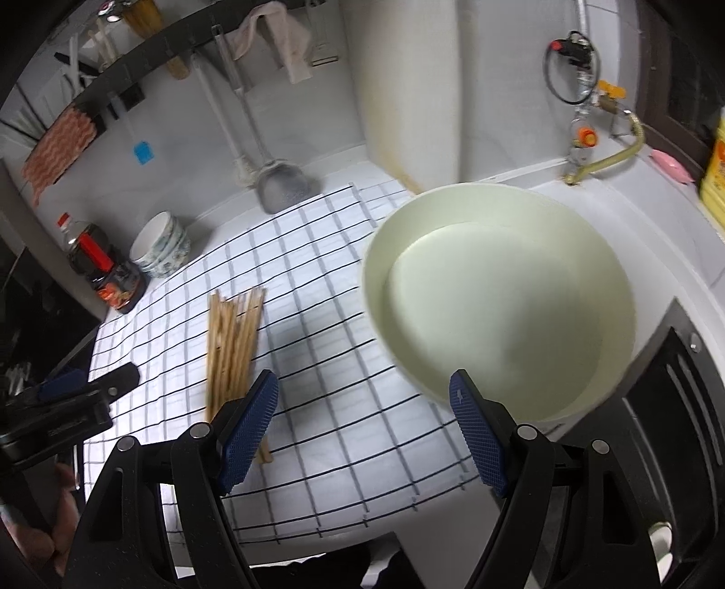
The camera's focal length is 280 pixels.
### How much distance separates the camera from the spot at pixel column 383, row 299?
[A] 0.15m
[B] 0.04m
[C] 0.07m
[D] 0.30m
[D]

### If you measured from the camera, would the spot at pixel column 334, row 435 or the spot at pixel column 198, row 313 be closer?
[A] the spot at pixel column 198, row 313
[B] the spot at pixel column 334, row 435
[B]

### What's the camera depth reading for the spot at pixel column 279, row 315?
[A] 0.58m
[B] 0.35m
[B]

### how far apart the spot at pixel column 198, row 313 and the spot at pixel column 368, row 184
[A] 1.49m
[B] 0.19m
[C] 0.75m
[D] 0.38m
[D]

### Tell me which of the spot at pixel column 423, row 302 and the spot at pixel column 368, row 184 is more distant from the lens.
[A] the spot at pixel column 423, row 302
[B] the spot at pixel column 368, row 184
[B]

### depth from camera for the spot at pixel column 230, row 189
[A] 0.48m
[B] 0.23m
[A]

